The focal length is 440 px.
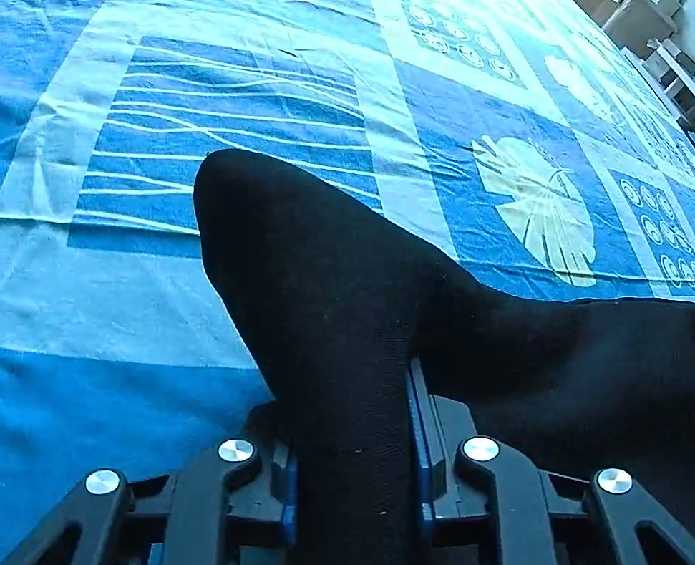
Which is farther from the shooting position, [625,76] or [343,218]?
[625,76]

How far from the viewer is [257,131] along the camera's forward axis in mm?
226

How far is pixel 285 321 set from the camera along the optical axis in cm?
10.6

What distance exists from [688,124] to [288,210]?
210.9 centimetres

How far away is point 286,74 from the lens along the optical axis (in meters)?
0.26

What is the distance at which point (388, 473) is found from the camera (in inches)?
3.40

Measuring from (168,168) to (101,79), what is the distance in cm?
8.0

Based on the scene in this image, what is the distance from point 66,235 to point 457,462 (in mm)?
166

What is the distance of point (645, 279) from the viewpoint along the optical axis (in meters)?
0.33

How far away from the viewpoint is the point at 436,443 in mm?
82

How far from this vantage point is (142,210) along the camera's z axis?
0.574 feet

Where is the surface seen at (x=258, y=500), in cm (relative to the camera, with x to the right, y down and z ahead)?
(-1.6, 3.9, 7.0)

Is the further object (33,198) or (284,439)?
(33,198)

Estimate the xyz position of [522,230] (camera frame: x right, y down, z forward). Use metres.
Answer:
(0.118, -0.034, 0.278)

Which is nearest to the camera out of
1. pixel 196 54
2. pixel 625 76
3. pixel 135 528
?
pixel 135 528

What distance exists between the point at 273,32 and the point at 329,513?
30.9cm

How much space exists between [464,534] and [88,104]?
242 millimetres

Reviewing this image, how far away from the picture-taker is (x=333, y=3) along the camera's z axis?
13.62 inches

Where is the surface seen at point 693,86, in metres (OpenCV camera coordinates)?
(1.530, -0.841, 1.353)

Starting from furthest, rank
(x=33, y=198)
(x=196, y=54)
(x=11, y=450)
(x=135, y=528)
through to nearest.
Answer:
(x=196, y=54), (x=33, y=198), (x=11, y=450), (x=135, y=528)

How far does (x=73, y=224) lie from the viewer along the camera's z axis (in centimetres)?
15.8

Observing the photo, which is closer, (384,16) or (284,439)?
(284,439)

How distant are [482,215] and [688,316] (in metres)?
0.15
